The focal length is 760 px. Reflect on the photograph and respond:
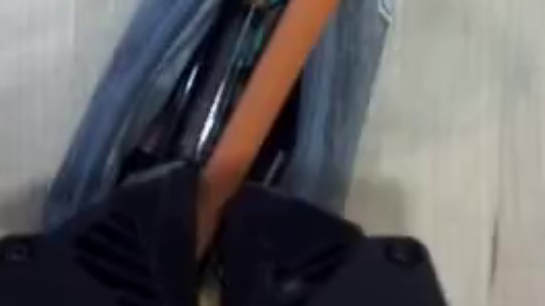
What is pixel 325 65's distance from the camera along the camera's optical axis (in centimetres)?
22.1

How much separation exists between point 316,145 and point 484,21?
0.149m

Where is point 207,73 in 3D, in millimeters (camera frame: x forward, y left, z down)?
(265, 23, -28)

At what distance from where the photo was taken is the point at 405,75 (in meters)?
0.326

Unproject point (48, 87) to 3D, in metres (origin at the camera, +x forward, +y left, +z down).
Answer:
(0.302, 0.092, -0.027)

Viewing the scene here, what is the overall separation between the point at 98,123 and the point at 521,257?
204mm

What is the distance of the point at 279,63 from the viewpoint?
0.196m

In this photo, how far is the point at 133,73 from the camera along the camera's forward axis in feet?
0.697

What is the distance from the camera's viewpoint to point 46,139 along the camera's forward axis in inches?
11.88

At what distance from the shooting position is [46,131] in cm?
30.2

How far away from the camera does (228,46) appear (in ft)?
0.886

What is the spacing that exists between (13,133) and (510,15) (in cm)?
21.6

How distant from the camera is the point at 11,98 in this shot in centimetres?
29.9
